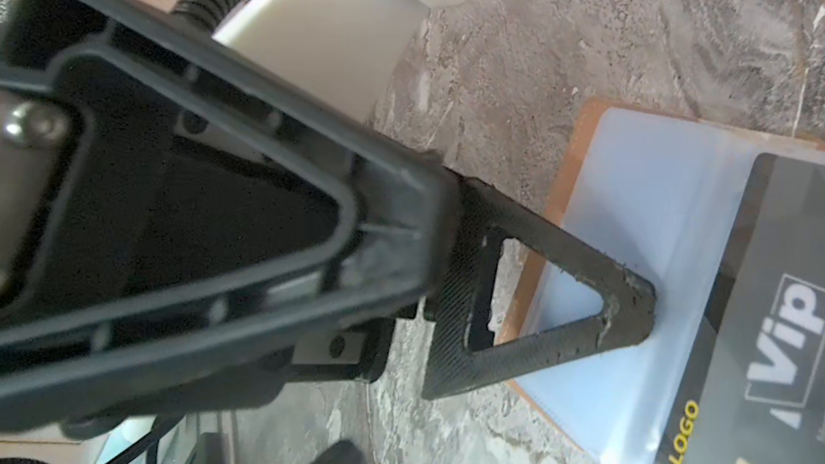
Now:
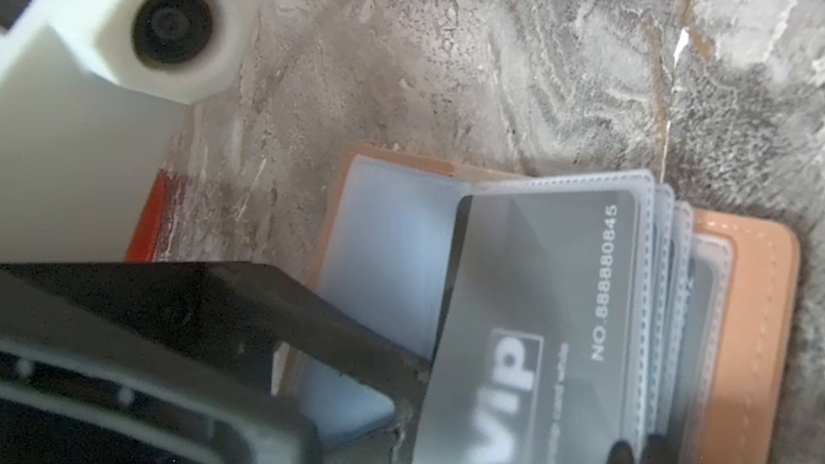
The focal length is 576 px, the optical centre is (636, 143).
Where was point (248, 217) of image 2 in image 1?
[436, 144]
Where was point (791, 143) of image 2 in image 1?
out of view
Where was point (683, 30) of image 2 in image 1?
[821, 6]
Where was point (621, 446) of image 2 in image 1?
moved
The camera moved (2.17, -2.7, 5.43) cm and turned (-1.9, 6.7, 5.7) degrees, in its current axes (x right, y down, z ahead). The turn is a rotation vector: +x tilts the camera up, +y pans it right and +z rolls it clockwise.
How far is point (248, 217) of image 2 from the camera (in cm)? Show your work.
Match in image 1: (436, 144)
Lens distortion: small
Corrected for the turn = (436, 144) rotated by (1.9, -6.7, -5.7) degrees = (357, 149)
Parallax in x = 357 − 248 = 109 px
Pixels from centre = 357 − 636 = -279 px
Depth = (focal length × move right − pixels from centre × move ahead) ÷ parallax = (576 × 2.17 − (-279) × 5.43) ÷ 109 = (1249.92 − (-1514.97)) ÷ 109 = 2764.89 ÷ 109 = 25.4 cm
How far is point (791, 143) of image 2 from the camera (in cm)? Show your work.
Match in image 1: out of view, so can't triangulate
Depth by eye ≈ 10.7 cm
